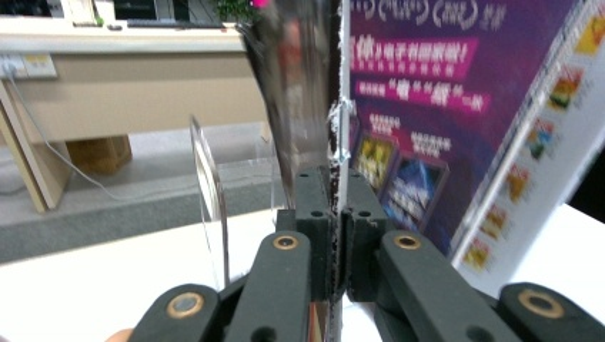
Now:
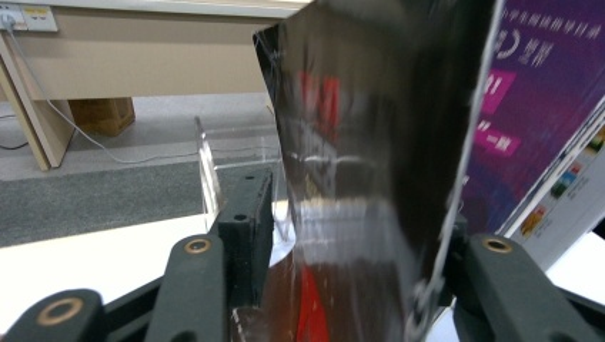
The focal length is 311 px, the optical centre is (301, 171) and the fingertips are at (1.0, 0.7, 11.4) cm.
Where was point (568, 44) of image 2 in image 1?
[516, 3]
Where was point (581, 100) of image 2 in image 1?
[536, 47]
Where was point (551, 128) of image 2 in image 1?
[515, 78]
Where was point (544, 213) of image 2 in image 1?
[528, 175]
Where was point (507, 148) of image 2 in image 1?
[481, 107]
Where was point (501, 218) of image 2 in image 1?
[484, 169]
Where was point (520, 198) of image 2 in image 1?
[497, 147]
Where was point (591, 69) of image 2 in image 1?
[541, 18]
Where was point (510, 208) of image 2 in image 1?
[490, 158]
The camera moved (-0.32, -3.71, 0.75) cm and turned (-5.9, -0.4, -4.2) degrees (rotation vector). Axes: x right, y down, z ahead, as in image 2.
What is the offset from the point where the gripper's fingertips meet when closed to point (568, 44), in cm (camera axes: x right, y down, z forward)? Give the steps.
Same point in image 1: (516, 3)
Lens distortion: small
With the camera's turn undone = (516, 3) rotated by (5.9, 0.4, 4.2) degrees = (546, -24)
Parallax in y = -24 - 44 = -68 px
Pixels from centre = -24 - 171 = -195 px
Depth = (focal length · move down - pixels from centre · move ahead) / parallax = (311 · (-3.71) - (-195) · 0.75) / (-68) = (-1153.81 - (-146.25)) / (-68) = -1007.56 / (-68) = 14.8 cm
Right of the camera ≈ 12.9 cm
Down from the camera ≈ -6.1 cm
From the fingertips = (right, down, depth) - fingertips = (12.9, -6.1, 14.8) - (1.0, 0.7, 11.4) = (11.9, -6.8, 3.4) cm
Is that point where the fingertips would close? no
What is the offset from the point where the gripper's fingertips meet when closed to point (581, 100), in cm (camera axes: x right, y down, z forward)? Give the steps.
Same point in image 1: (536, 47)
Lens distortion: small
With the camera's turn undone = (536, 47) rotated by (5.9, 0.4, 4.2) degrees = (560, 26)
Parallax in y = 26 - 100 = -74 px
Pixels from centre = 26 - 171 = -145 px
Depth = (focal length · move down - pixels from centre · move ahead) / parallax = (311 · (-3.71) - (-145) · 0.75) / (-74) = (-1153.81 - (-108.75)) / (-74) = -1045.06 / (-74) = 14.1 cm
Right of the camera = (x - centre x) · depth / focal length = (581 - 301) · 14.1 / 311 = 12.7 cm
Down from the camera = (y - centre y) · depth / focal length = (100 - 171) · 14.1 / 311 = -3.2 cm
From the fingertips = (right, down, depth) - fingertips = (12.7, -3.2, 14.1) - (1.0, 0.7, 11.4) = (11.7, -3.9, 2.7) cm
Is that point where the fingertips would close? no
